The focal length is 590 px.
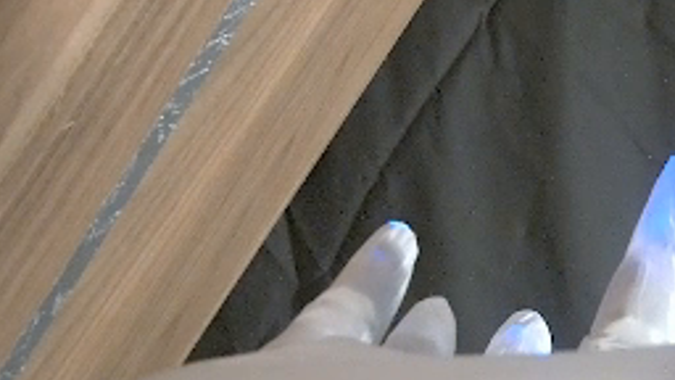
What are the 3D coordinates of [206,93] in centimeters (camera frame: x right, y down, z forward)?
(-6.3, -4.4, 36.8)

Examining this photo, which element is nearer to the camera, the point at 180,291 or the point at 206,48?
the point at 206,48

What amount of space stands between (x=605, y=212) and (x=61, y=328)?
44.4 cm

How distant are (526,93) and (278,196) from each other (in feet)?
0.814

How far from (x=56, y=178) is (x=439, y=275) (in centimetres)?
34.8

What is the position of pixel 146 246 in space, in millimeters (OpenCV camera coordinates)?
(-109, 36, 413)

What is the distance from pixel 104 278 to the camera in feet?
1.287

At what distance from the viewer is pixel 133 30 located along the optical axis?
29.5 cm

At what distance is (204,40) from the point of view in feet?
1.114

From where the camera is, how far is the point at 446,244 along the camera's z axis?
0.575 meters

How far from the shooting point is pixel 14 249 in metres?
0.312

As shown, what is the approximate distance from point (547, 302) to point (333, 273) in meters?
0.212

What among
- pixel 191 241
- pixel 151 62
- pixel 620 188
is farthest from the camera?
pixel 620 188

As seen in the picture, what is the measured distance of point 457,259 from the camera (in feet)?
1.878

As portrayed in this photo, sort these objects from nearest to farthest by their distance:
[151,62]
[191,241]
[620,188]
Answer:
1. [151,62]
2. [191,241]
3. [620,188]

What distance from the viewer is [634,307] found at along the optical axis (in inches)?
4.62

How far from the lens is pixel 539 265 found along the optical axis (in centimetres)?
55.7

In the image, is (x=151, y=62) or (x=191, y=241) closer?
(x=151, y=62)

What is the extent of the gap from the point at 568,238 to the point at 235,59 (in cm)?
34.3

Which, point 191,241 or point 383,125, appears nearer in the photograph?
point 191,241

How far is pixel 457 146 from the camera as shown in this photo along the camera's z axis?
580mm

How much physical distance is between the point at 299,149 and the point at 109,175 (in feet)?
0.707

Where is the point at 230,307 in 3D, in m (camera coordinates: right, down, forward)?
(-0.095, 0.106, 0.608)
